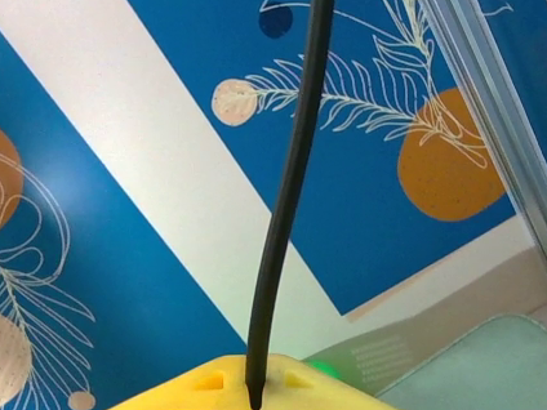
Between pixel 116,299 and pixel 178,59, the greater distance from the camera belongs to pixel 116,299.
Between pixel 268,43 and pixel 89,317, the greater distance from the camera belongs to pixel 89,317.
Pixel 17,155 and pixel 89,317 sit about 0.22 meters from each other.
